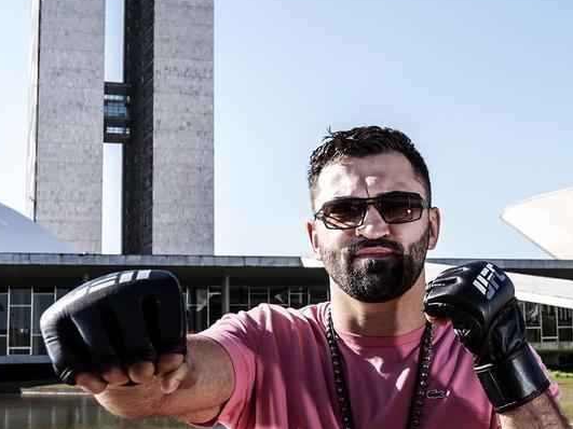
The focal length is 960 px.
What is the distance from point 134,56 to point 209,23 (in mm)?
7691

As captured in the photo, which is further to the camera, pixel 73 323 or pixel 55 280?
pixel 55 280

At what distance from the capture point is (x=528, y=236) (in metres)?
52.2

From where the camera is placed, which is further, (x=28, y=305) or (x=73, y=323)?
(x=28, y=305)

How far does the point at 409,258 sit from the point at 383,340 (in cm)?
19

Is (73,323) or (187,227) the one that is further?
(187,227)

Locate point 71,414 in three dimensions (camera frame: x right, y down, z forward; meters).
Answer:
(-4.38, 4.12, 20.34)

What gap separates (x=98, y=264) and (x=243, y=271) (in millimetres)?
6030

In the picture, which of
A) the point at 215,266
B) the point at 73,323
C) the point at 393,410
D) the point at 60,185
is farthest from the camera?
the point at 60,185

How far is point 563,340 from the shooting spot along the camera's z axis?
133 ft

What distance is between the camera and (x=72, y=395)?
27028mm

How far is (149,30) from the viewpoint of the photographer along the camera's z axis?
67162 mm

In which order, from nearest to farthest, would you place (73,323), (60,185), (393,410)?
(73,323) → (393,410) → (60,185)

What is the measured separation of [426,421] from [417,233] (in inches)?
14.8

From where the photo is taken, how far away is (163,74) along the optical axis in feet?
214

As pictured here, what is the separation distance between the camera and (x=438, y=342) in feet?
6.50

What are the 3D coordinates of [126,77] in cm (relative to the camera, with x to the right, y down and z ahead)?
(-1155, -1005, 7217)

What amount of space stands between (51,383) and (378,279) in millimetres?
35798

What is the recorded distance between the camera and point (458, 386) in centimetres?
187

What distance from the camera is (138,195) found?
224ft

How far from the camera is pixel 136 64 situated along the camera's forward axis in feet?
232

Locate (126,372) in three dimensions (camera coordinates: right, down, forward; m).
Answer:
(-0.25, 0.25, 1.58)

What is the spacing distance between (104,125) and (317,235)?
215 feet
